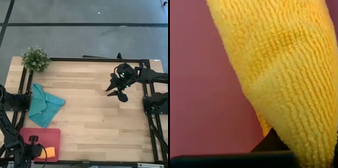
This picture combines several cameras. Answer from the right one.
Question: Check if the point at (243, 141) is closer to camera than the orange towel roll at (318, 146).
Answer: nope

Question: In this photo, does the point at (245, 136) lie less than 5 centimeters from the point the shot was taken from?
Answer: nope

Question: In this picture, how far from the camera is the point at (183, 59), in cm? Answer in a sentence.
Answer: The range from the camera to the point at (183, 59) is 12.1 centimeters.

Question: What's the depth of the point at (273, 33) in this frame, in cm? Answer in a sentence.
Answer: The distance between the lens and the point at (273, 33) is 7.2 centimeters.

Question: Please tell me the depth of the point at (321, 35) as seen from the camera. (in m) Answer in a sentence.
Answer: From the lens, the point at (321, 35) is about 0.072 meters away.

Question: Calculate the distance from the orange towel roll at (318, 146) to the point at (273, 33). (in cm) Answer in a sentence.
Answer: The orange towel roll at (318, 146) and the point at (273, 33) are 4.7 centimeters apart.

